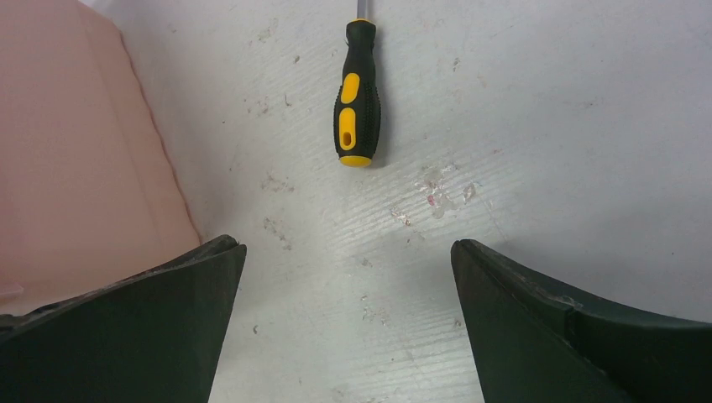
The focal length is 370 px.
[request] Estimate the straight-line distance from the gripper tips to the screwdriver at (x=357, y=92). Reply in plain English.
[reply] Roughly 3.5 in.
[request] Is the tool tip left of the bin at (x=67, y=151)? Yes or no?
[reply] no
[request] I need the approach-axis distance from the fingertips to the bin at (x=67, y=151). Reply in plain English.
[reply] About 2.7 in, forward only.
